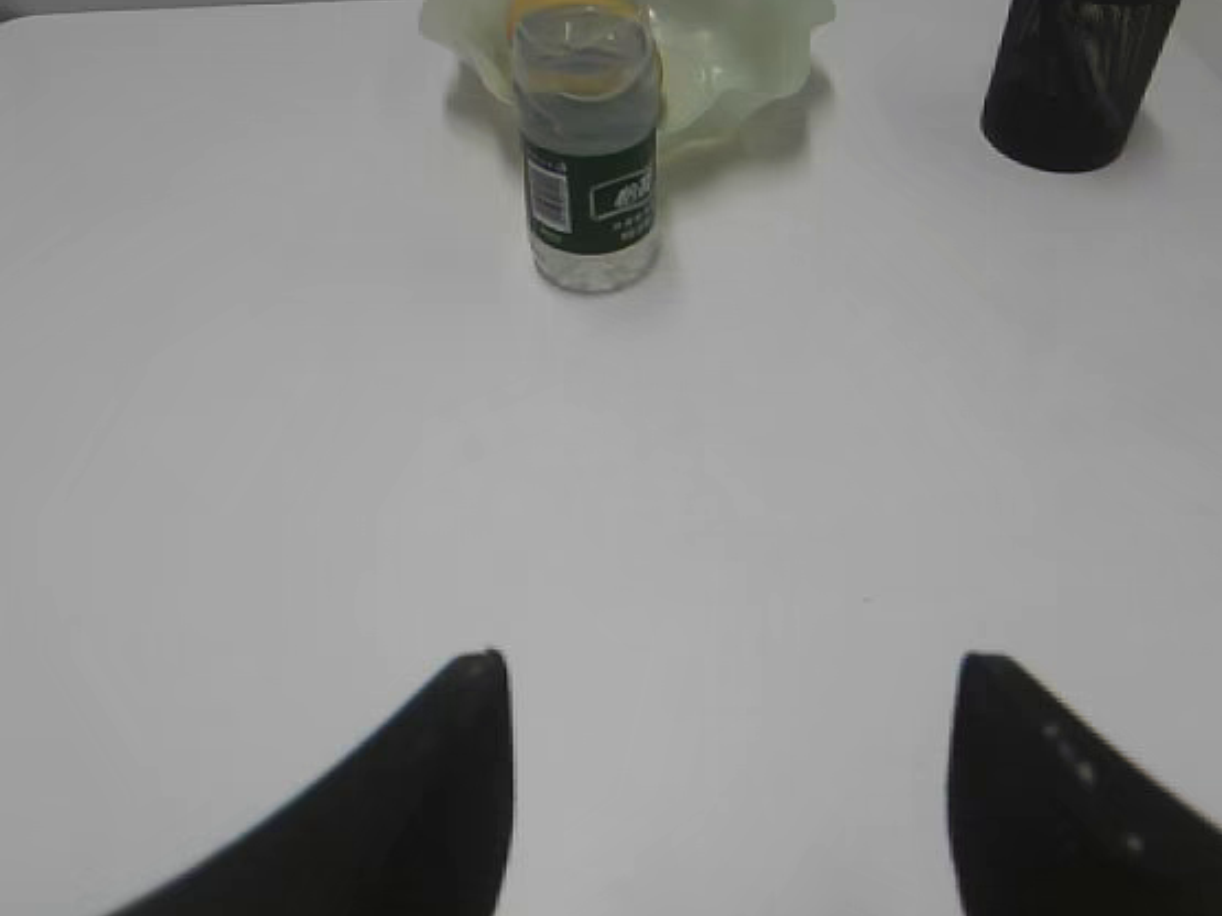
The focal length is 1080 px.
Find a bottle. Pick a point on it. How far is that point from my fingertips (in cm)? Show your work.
Where the fingertips would meet: at (730, 761), depth ≈ 12.0 cm
Bottle: at (584, 49), depth ≈ 42.3 cm
Forward = object depth − fingertip depth = 42.3 − 12.0 = 30.3 cm
Right of the fingertips ≈ -5.0 cm
Down from the fingertips ≈ -18.8 cm
Total distance = √(forward² + right² + down²) = √(30.3² + (-5.0)² + (-18.8)²) = 36.0 cm
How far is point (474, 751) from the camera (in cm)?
10.3
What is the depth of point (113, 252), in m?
0.507
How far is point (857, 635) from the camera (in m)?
0.390
